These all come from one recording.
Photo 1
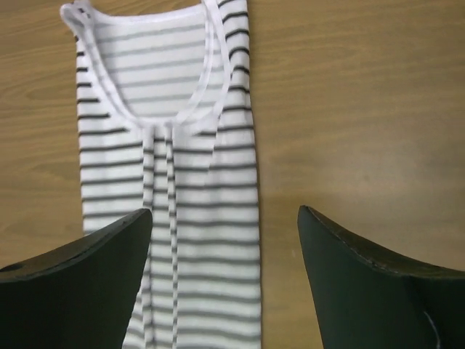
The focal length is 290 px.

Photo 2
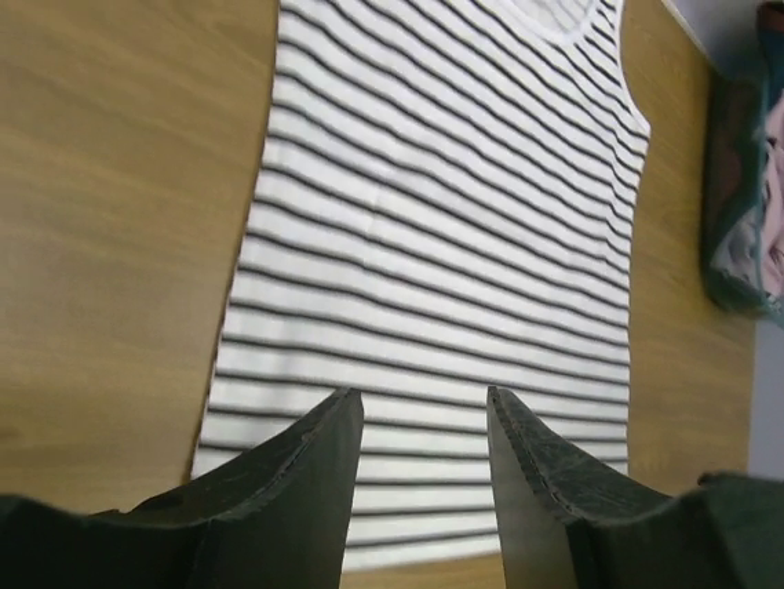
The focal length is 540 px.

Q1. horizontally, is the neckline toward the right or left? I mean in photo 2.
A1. Right.

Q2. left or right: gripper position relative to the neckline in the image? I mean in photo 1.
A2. Right.

